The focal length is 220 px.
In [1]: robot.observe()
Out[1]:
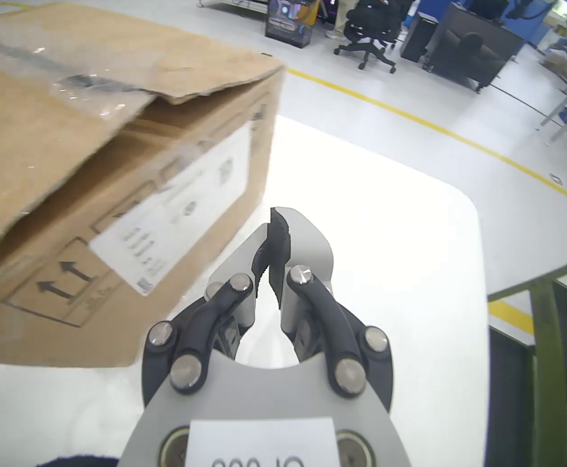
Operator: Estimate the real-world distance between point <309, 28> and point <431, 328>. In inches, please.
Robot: ~112.9 inches
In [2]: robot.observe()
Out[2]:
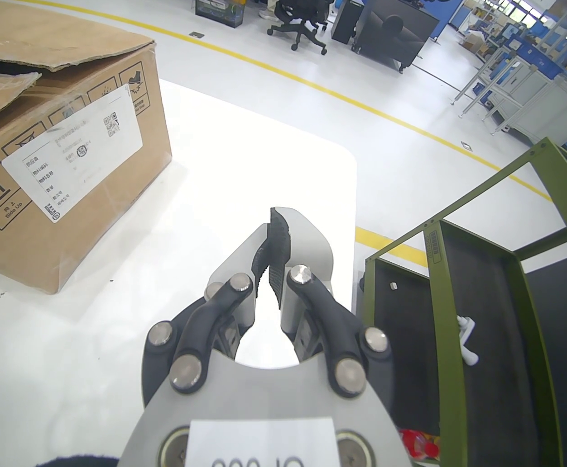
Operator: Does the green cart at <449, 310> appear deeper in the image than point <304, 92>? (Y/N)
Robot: N
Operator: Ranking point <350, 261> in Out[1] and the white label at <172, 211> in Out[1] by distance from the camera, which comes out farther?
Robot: point <350, 261> in Out[1]
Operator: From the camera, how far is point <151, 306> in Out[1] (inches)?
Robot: ~6.4 inches
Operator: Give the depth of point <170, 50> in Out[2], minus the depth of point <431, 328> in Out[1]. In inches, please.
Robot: 52.0 inches
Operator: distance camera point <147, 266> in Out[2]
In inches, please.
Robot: ~10.0 inches
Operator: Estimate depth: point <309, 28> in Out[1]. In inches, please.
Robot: ~81.5 inches
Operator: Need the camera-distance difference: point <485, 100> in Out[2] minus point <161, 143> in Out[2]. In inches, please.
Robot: ~110.9 inches
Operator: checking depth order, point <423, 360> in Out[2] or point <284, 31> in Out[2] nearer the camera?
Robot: point <423, 360> in Out[2]
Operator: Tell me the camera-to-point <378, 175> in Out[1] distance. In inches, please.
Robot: ~14.2 inches
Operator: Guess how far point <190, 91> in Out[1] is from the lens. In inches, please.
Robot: ~3.9 inches
